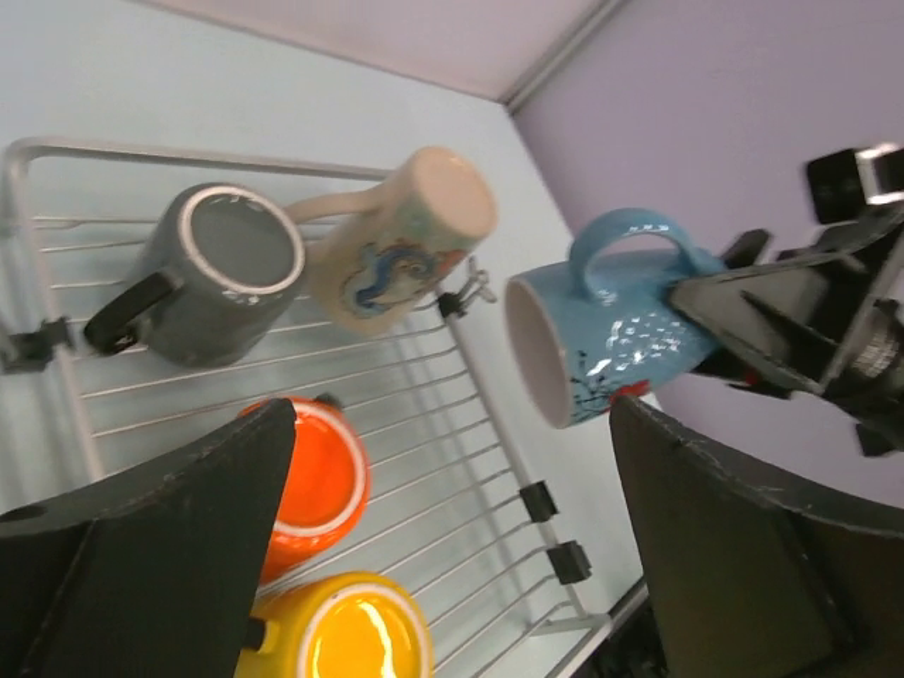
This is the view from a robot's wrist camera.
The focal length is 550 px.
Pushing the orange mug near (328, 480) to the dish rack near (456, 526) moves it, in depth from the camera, farther
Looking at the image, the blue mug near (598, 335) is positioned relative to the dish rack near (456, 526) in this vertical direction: up.
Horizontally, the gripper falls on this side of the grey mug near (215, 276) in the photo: right
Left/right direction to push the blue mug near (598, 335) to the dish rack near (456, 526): left.
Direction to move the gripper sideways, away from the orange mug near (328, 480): right.
